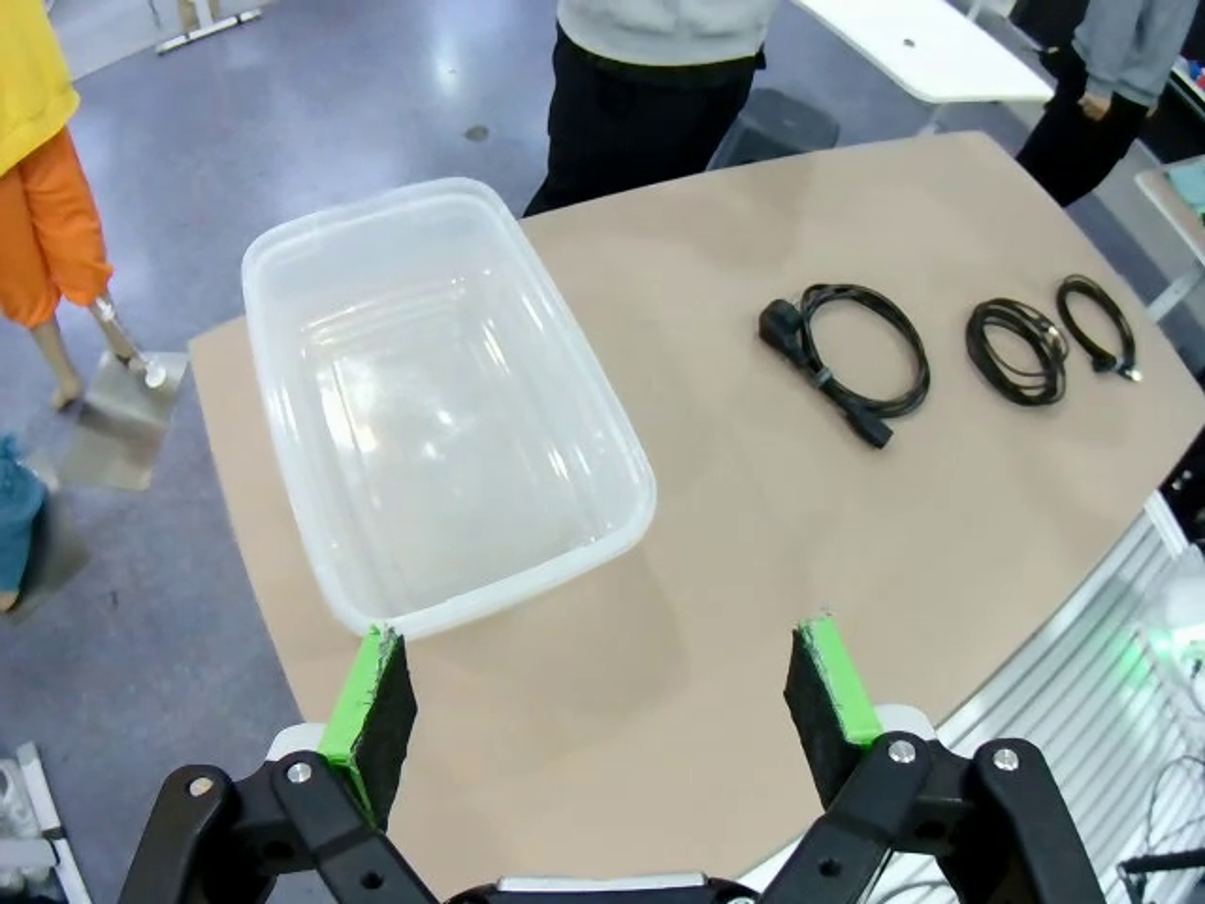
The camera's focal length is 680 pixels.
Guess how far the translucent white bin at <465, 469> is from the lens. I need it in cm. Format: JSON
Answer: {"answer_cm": 51.5}
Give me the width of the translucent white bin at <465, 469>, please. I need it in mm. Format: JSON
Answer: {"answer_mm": 212}
